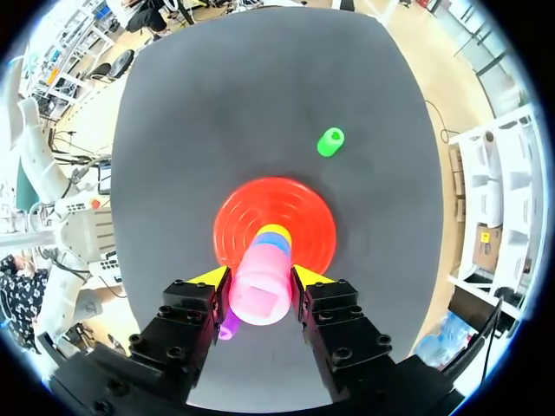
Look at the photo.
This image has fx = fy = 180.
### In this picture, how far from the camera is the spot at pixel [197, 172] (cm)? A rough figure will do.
It's 27 centimeters away.

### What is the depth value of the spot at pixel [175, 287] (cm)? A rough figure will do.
I'd say 7 centimeters.

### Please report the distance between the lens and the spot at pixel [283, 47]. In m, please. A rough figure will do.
Roughly 0.25 meters from the viewpoint.

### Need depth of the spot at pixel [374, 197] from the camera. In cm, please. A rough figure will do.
Roughly 24 centimeters from the viewpoint.

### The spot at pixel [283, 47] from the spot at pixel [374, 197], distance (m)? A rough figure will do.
The distance is about 0.31 meters.

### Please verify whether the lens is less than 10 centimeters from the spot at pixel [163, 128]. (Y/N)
N.

